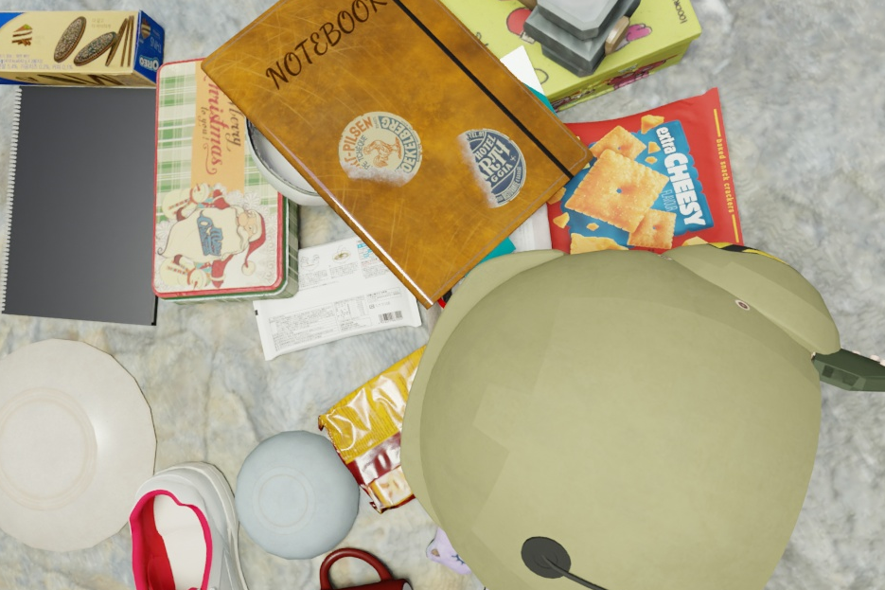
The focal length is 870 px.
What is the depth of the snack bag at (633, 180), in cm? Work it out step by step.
Opposite edges: (547, 206), (737, 206)
Actual size ≈ 14.5 cm
Size in pixels = 737 - 547 = 190 px
Depth = focal length · actual size / size in pixels = 870 · 14.5 / 190 = 66.4 cm
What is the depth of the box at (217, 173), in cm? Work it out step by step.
Opposite edges: (198, 59), (196, 301)
Actual size ≈ 19.9 cm
Size in pixels = √((198 - 196)² + (301 - 59)²) = 242 px
Depth = focal length · actual size / size in pixels = 870 · 19.9 / 242 = 71.5 cm
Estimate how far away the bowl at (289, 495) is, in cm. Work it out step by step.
Opposite edges: (297, 430), (297, 559)
Actual size ≈ 10.5 cm
Size in pixels = 559 - 430 = 129 px
Depth = focal length · actual size / size in pixels = 870 · 10.5 / 129 = 70.8 cm
